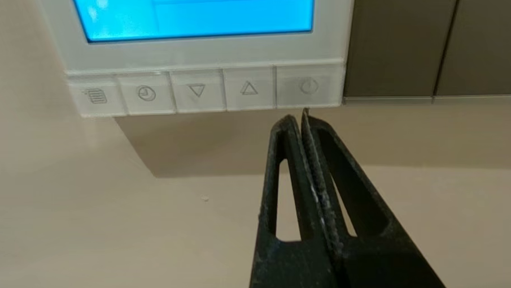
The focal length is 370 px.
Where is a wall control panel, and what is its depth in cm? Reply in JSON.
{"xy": [334, 9], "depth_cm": 9.6}
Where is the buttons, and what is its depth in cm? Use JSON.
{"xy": [205, 91], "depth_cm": 11.1}
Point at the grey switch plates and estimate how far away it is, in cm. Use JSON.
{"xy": [453, 15], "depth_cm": 9.8}
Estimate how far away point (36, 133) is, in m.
0.141
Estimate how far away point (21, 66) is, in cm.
12.3
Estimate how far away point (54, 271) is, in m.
0.198
